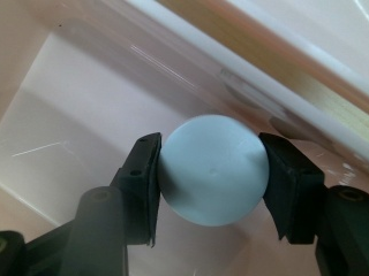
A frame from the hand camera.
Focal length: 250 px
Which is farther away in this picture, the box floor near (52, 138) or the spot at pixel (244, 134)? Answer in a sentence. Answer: Of the box floor near (52, 138) and the spot at pixel (244, 134), the more remote from the camera is the box floor near (52, 138).
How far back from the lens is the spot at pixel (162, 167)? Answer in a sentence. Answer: The range from the camera to the spot at pixel (162, 167) is 3.5 inches.
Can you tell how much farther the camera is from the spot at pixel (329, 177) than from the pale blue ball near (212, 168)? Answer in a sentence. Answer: How much farther the spot at pixel (329, 177) is than the pale blue ball near (212, 168) from the camera: 3.4 inches.
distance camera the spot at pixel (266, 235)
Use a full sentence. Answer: The camera's distance to the spot at pixel (266, 235) comes out to 7.3 inches.
